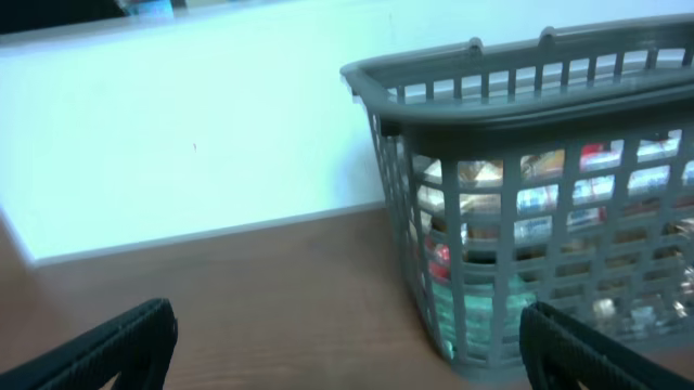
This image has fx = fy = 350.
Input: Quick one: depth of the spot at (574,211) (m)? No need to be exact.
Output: The depth is 0.22 meters.
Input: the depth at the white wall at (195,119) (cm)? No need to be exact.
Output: Roughly 58 centimeters.
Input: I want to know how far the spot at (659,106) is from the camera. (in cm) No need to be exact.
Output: 18 centimeters from the camera.
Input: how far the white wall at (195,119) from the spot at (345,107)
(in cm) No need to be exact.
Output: approx 25 centimeters
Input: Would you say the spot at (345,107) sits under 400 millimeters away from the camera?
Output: no
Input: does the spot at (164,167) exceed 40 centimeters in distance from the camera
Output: yes
